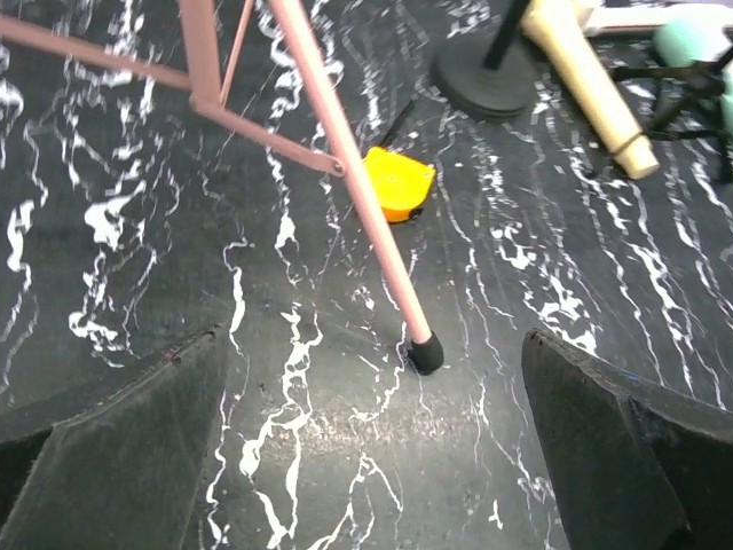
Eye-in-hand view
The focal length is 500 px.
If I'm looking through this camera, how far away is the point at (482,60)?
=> 48.3cm
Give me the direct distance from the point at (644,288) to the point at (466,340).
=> 17.8cm
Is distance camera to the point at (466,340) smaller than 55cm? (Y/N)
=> Y
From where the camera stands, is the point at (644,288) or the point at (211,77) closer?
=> the point at (211,77)
